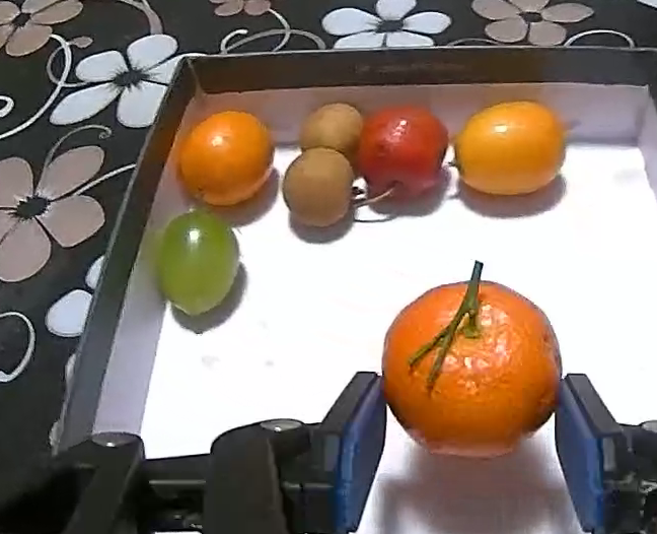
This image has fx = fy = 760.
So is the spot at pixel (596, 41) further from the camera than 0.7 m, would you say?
No
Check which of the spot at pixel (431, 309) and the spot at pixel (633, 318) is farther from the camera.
The spot at pixel (633, 318)
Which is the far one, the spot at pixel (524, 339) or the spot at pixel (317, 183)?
The spot at pixel (317, 183)
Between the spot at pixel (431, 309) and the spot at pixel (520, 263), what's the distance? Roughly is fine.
0.10 m
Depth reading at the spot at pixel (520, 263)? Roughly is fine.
0.24 m
